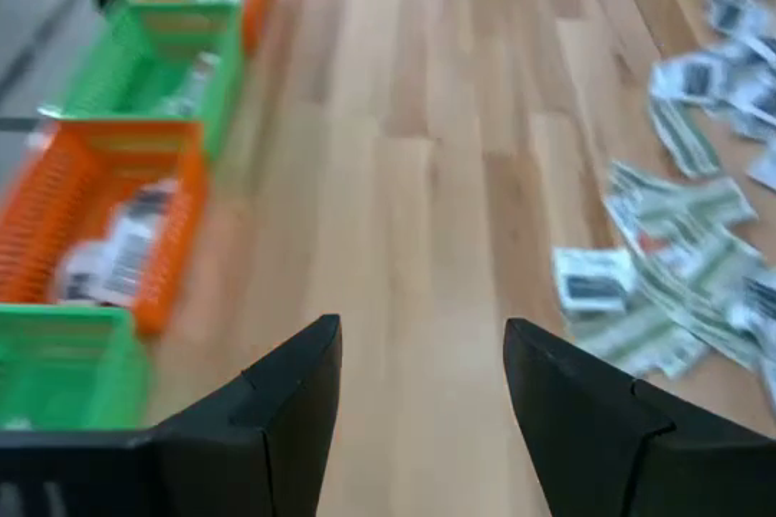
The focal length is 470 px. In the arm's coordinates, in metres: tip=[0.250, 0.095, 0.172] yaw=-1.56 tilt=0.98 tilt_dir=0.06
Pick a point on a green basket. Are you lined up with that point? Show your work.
Green basket: at (38, 366)
Where the gripper would land if it went straight down: (435, 487)
Error right in the picture ≈ -0.242 m
Error up in the picture ≈ 0.067 m
Picture right, in the arm's axes = (cos(yaw), sin(yaw)) = (cos(-1.56), sin(-1.56)) = (0.011, -1.000)
Picture up, in the arm's axes = (-sin(yaw), cos(yaw)) = (1.000, 0.011)
Move = error right × picture right + error up × picture up = -0.242 × (0.011, -1.000) + 0.067 × (1.000, 0.011) = (0.064, 0.243) m
Target = tip + move = (0.250, 0.095) + (0.064, 0.243) = (0.314, 0.338) m
Length of the move = √(0.064² + 0.243²) = 0.251 m
Lined up (within 0.02 m)? 0.251 ≥ 0.02, so no
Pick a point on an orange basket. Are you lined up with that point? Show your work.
Orange basket: at (105, 158)
Where the gripper would land if it went straight down: (435, 487)
Error right in the picture ≈ -0.239 m
Error up in the picture ≈ 0.223 m
Picture right, in the arm's axes = (cos(yaw), sin(yaw)) = (cos(-1.56), sin(-1.56)) = (0.011, -1.000)
Picture up, in the arm's axes = (-sin(yaw), cos(yaw)) = (1.000, 0.011)
Move = error right × picture right + error up × picture up = -0.239 × (0.011, -1.000) + 0.223 × (1.000, 0.011) = (0.220, 0.241) m
Target = tip + move = (0.250, 0.095) + (0.220, 0.241) = (0.470, 0.336) m
Length of the move = √(0.220² + 0.241²) = 0.326 m
Lined up (within 0.02 m)? 0.326 ≥ 0.02, so no
